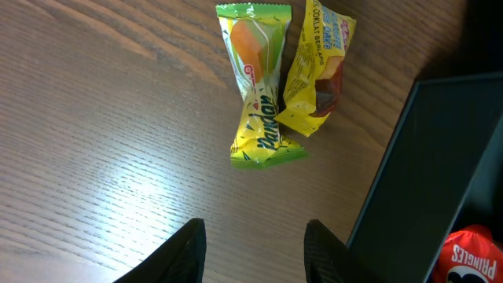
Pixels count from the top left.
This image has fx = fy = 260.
gripper aim correction toward the yellow packet at (311,93) (m; positive means left and up) ... [-0.042, +0.023]
the yellow packet at (311,93) ahead of fingertips along the gripper's pointing direction (m) ... 0.108
